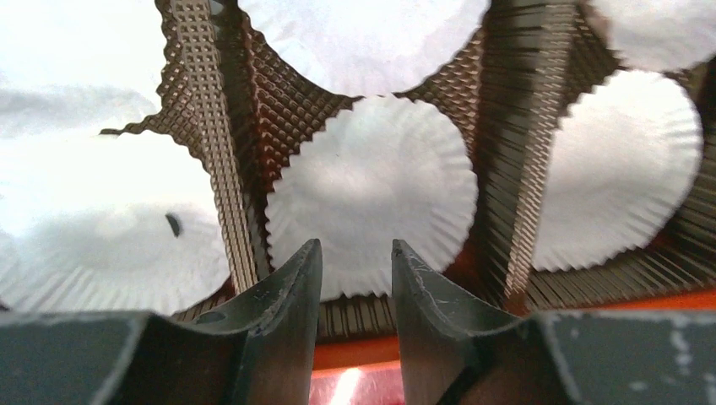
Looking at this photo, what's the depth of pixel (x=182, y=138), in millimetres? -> 138 millimetres
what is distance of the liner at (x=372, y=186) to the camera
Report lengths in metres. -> 0.165 metres
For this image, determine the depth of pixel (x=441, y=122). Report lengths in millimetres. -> 145 millimetres
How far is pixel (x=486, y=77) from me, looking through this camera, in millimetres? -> 141 millimetres
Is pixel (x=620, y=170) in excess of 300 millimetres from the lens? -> No
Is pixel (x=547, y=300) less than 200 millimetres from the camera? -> Yes
